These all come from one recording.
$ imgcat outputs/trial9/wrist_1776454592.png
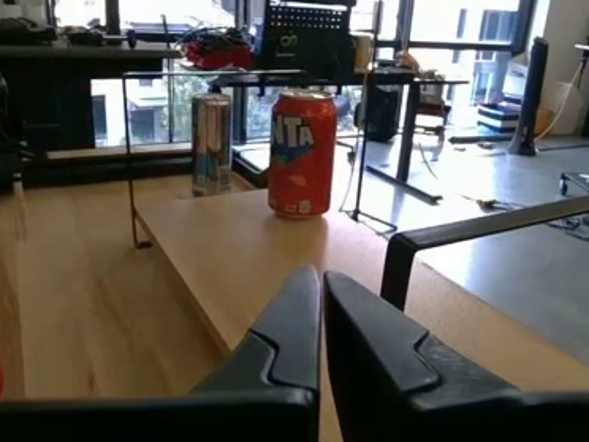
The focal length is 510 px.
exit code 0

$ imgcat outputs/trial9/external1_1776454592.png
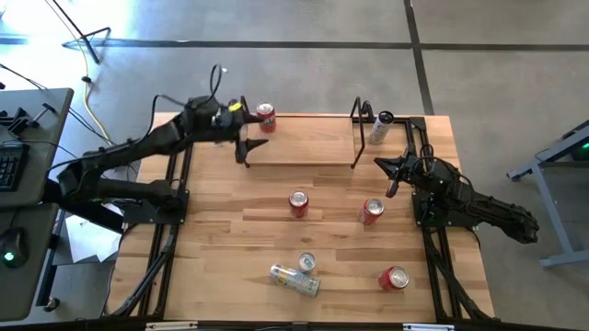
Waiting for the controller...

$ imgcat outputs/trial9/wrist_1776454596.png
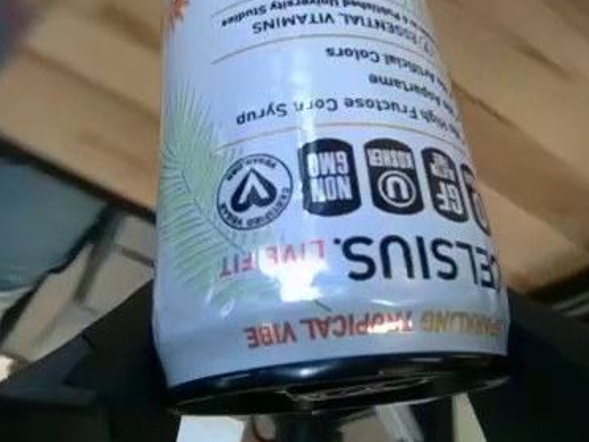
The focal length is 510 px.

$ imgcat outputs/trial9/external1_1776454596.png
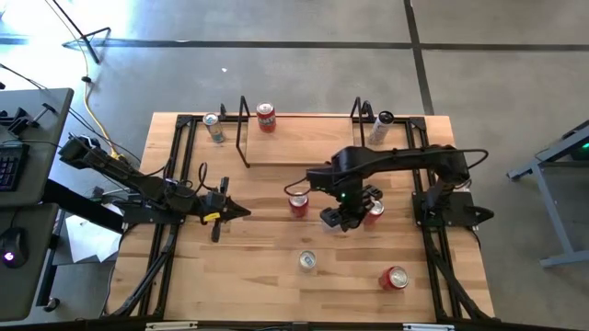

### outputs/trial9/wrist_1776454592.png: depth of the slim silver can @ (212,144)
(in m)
Around 0.67 m

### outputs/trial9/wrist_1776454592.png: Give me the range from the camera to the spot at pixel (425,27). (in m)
Around 4.68 m

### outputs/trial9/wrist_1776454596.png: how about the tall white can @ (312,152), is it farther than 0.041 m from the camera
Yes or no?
Yes

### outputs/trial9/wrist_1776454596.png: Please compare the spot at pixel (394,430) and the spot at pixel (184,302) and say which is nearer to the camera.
The spot at pixel (184,302)

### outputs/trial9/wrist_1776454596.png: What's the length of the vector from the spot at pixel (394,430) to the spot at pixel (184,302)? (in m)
Around 0.42 m

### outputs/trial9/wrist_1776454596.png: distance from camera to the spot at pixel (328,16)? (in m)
Around 0.08 m

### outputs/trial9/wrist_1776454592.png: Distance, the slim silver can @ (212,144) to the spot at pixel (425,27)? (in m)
Around 4.54 m

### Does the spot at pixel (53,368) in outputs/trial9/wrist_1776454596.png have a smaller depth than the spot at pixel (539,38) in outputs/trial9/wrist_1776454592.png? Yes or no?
Yes

